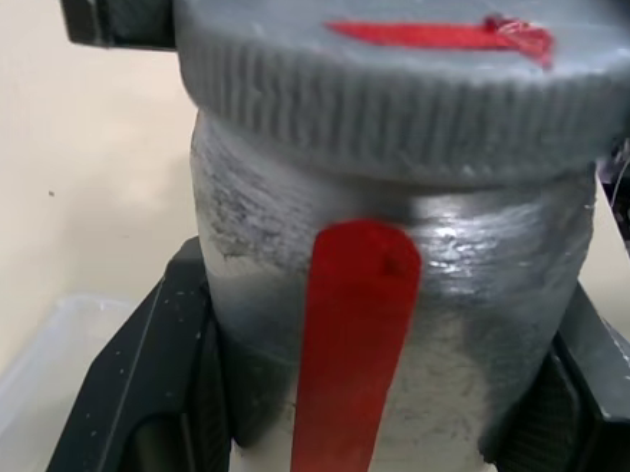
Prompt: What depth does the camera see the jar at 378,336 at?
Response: Roughly 5.6 cm

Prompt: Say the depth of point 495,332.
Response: Roughly 5.8 cm

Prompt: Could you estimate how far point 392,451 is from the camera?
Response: Roughly 6.6 cm

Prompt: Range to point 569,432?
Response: Roughly 6.2 cm

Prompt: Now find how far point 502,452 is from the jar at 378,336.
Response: Roughly 3.4 cm

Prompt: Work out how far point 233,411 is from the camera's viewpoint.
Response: Roughly 7.5 cm

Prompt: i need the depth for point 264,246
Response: Roughly 5.6 cm

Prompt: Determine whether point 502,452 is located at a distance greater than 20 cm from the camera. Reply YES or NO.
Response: NO

